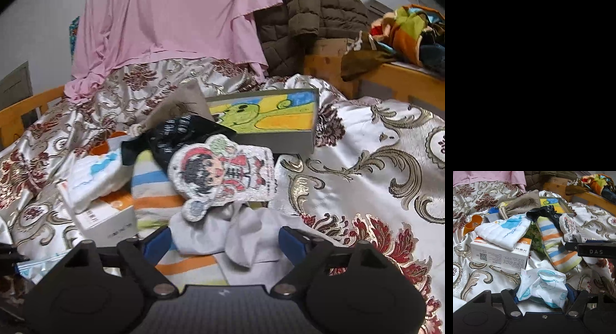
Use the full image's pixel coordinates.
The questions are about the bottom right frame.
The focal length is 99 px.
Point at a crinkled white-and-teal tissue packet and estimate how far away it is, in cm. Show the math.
Position in the image: (543, 286)
Endpoints: (521, 282), (568, 292)
Size in pixels = sqrt((568 - 521)**2 + (292 - 282)**2) = 48 px
Actual size ~ 6.3 cm
Depth = focal length * actual size / size in pixels = 99 * 6.3 / 48 = 13.0 cm
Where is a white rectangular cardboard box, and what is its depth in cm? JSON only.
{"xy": [500, 252], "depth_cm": 17.0}
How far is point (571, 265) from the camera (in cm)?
22.9
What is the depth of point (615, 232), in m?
0.33
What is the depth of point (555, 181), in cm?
61.1
